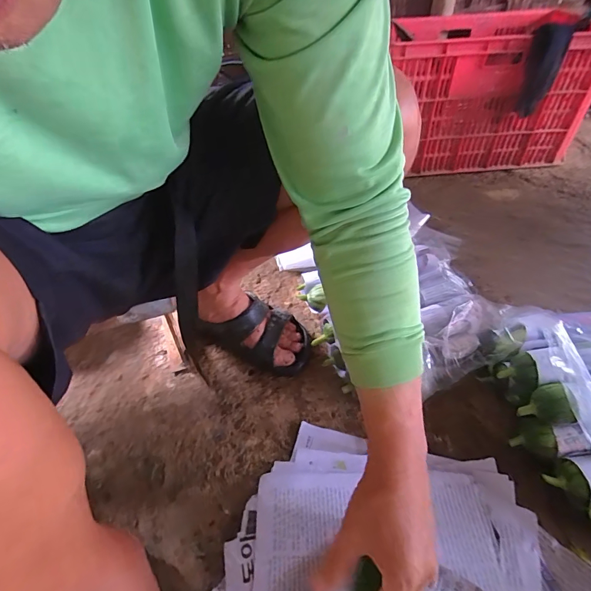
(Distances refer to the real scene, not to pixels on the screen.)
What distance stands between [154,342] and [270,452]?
30.6 centimetres

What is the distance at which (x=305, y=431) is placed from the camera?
0.548m

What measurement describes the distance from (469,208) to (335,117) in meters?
0.906

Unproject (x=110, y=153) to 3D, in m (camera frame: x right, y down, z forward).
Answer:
(-0.121, -0.094, 0.246)

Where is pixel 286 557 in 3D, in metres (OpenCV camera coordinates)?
(-0.010, 0.302, 0.433)

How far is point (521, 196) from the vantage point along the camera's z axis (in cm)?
100.8

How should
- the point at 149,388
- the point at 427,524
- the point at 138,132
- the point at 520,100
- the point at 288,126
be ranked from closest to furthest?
1. the point at 138,132
2. the point at 288,126
3. the point at 427,524
4. the point at 149,388
5. the point at 520,100

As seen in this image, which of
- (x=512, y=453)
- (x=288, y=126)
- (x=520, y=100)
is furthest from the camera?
(x=520, y=100)

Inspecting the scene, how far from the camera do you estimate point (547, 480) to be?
1.544 feet

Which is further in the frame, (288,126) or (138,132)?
(288,126)

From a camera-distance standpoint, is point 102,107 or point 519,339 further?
point 519,339

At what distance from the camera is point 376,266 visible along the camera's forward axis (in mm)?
326

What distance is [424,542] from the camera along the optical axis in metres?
0.318

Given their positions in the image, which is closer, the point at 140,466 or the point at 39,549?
the point at 39,549

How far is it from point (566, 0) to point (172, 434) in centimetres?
157.3

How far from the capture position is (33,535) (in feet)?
0.709

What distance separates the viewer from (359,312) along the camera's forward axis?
1.131 feet

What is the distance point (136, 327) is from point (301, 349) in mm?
324

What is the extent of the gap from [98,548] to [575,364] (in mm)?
559

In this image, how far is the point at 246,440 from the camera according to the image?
1.795 feet

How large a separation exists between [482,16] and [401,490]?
54.86 inches

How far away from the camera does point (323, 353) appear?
2.176 ft

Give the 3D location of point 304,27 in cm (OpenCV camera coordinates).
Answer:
(0.5, -16.0, 22.4)
